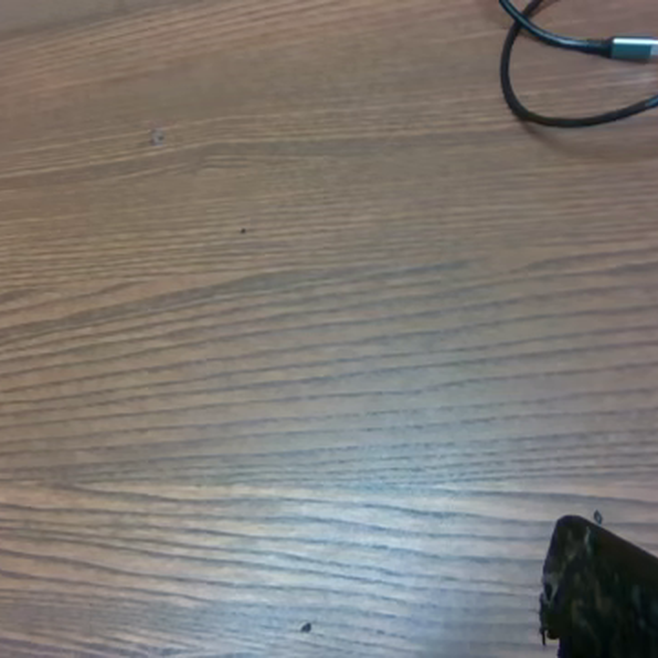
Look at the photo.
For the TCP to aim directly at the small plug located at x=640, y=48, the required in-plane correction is 225 mm to the right and 76 mm up.
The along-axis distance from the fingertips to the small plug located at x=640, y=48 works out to 317 mm.
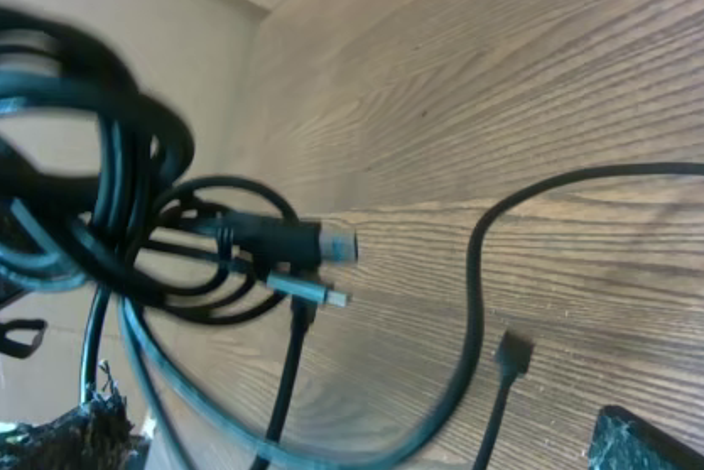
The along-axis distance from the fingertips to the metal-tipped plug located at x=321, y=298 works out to 76 mm.
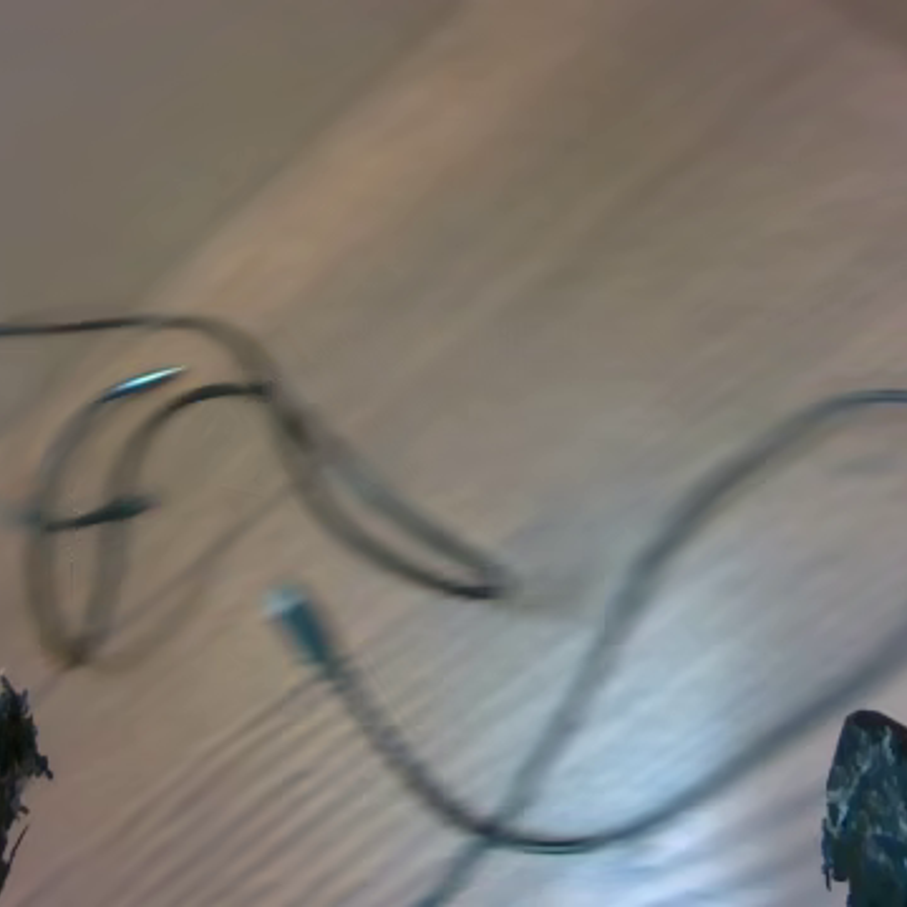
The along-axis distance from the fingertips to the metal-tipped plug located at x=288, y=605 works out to 230 mm.
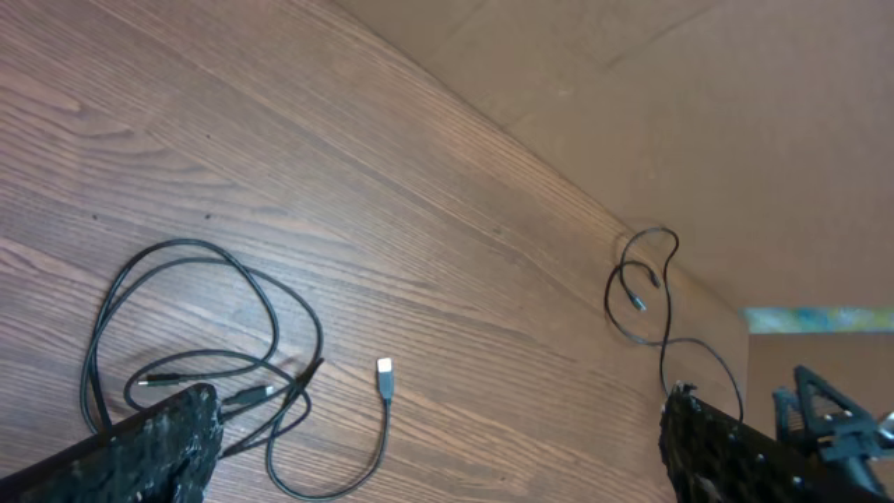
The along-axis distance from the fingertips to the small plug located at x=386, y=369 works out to 312 mm.
